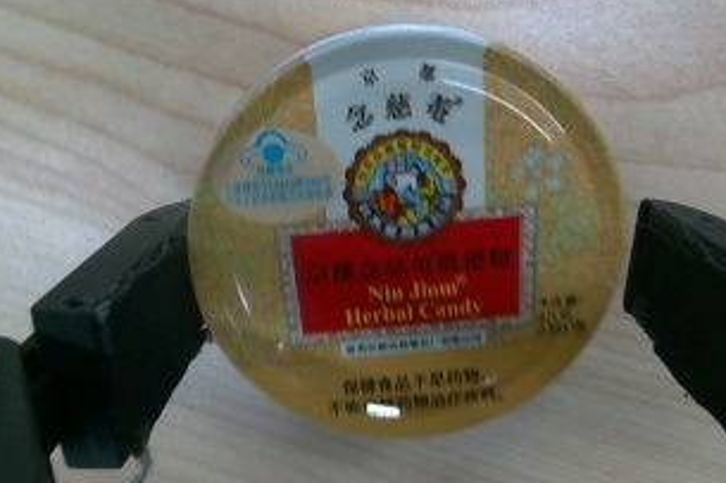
**Question:** How wide should I open the fingers to get around the round gold candy tin located at column 405, row 229 in centimetres?
**Answer:** 6.6 centimetres

**Question:** From this vantage point, how far off is the round gold candy tin located at column 405, row 229 in centimetres?
**Answer:** 8.0 centimetres

